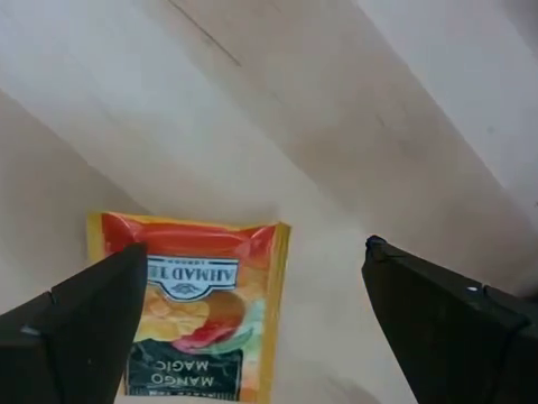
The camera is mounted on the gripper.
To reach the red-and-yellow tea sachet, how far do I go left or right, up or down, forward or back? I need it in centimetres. Left 1.9 centimetres / down 3.8 centimetres / forward 0.8 centimetres
